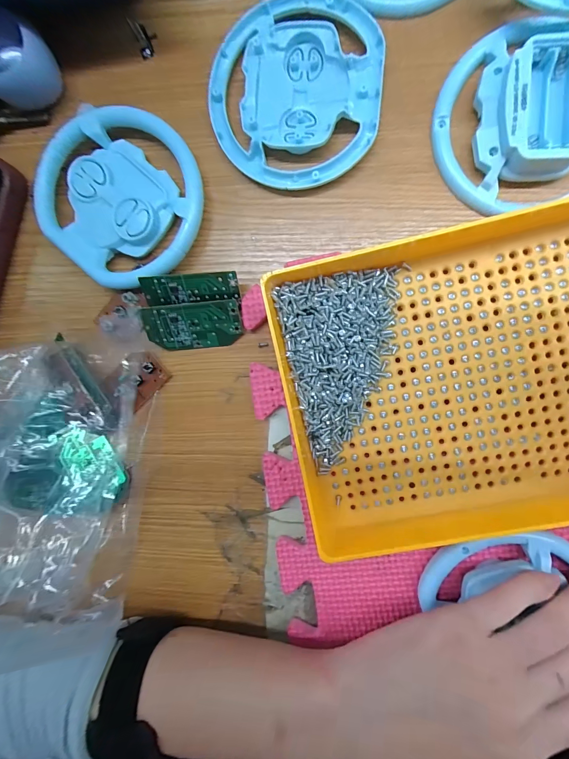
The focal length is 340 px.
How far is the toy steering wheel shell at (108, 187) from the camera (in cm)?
21.0
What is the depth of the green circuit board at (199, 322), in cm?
21.0
